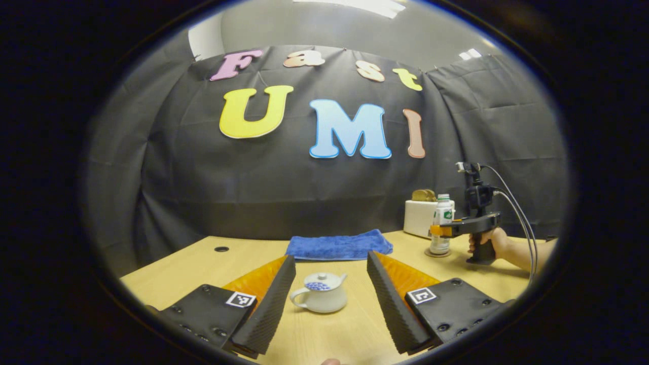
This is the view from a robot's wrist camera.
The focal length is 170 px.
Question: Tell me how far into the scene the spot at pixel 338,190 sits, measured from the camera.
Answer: approximately 0.659 metres

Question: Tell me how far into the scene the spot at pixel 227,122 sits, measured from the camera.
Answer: approximately 0.597 metres

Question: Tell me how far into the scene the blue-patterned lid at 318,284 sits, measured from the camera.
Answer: approximately 0.221 metres

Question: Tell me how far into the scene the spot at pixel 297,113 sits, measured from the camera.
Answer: approximately 0.655 metres

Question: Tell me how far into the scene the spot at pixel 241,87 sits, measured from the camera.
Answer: approximately 0.624 metres

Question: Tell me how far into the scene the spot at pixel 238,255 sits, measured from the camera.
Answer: approximately 0.451 metres

